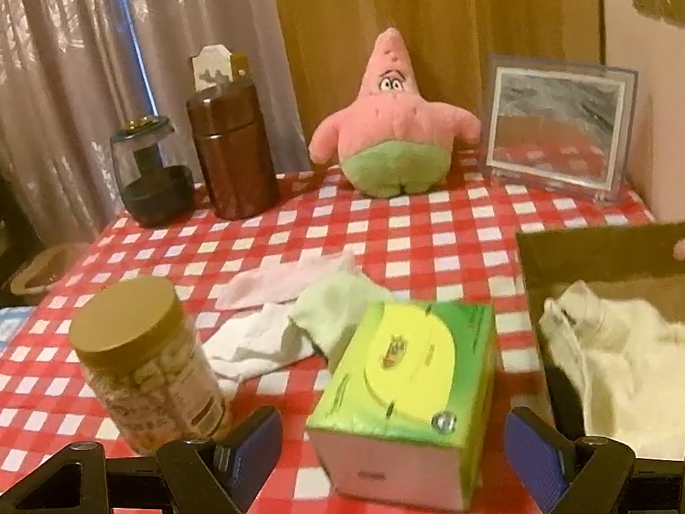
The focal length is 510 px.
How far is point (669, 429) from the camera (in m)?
0.263
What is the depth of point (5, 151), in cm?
172.8
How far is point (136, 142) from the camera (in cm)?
68.4
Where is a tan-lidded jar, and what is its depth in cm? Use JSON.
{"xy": [131, 337], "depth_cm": 30.8}
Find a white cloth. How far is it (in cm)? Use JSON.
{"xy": [650, 383], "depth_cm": 30.0}
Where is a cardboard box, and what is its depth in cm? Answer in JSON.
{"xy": [396, 426], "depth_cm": 27.9}
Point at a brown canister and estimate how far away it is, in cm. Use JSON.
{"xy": [226, 116], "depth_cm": 65.4}
